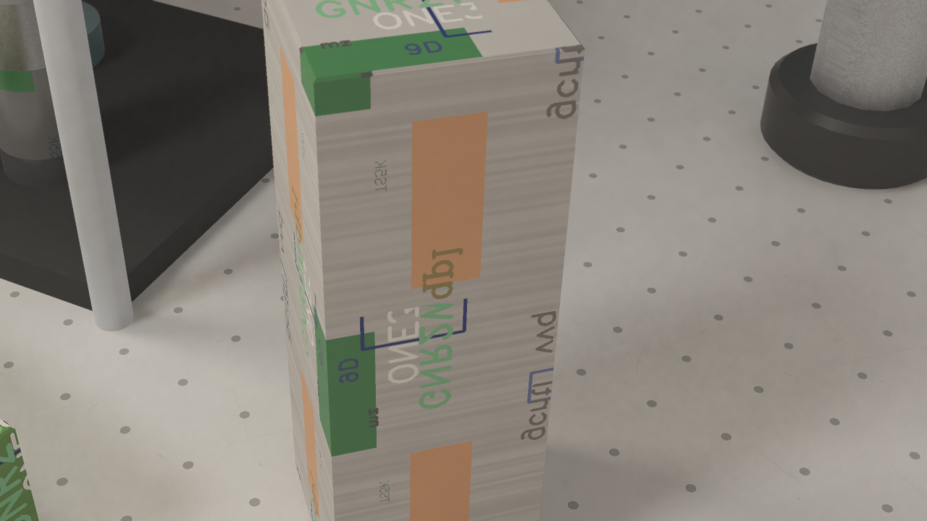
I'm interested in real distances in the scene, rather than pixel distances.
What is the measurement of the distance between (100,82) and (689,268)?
1.021 ft

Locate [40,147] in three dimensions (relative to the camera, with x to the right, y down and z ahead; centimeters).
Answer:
(-18.7, -5.0, 57.7)

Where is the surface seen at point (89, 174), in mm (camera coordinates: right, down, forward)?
(-140, -32, 489)

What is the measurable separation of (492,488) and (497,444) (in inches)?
0.77

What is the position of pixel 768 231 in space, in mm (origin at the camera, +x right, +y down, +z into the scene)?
(141, -14, 605)

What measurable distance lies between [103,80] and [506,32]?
15.56 inches

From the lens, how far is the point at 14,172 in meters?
0.588

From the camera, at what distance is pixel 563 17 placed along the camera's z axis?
766 millimetres

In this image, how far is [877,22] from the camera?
598 mm

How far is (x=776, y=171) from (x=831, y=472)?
201 millimetres

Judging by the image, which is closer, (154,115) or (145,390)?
(145,390)

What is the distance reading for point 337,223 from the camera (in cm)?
32.9

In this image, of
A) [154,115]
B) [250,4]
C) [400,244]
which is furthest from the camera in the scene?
[250,4]

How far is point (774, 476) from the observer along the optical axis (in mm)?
484

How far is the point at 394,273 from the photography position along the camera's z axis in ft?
1.129

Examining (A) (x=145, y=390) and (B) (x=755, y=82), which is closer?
(A) (x=145, y=390)

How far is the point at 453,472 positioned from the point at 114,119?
320 millimetres

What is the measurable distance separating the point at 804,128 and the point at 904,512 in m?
0.219

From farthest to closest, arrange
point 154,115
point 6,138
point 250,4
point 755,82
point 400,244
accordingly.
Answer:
1. point 250,4
2. point 755,82
3. point 154,115
4. point 6,138
5. point 400,244

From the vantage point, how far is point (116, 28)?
709mm

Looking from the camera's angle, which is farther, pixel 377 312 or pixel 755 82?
pixel 755 82

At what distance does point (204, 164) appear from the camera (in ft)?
1.995

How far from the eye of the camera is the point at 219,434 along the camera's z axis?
1.615 ft
